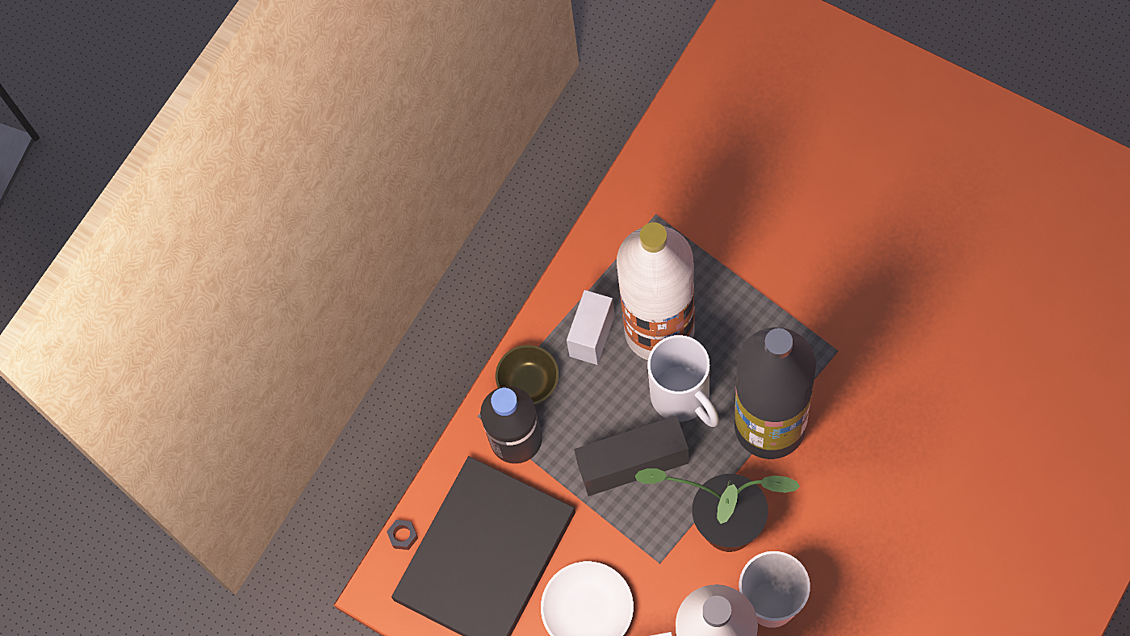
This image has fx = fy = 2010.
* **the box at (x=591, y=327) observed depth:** 245 centimeters.
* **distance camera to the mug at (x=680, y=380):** 249 centimeters.
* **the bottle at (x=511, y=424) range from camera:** 235 centimeters.
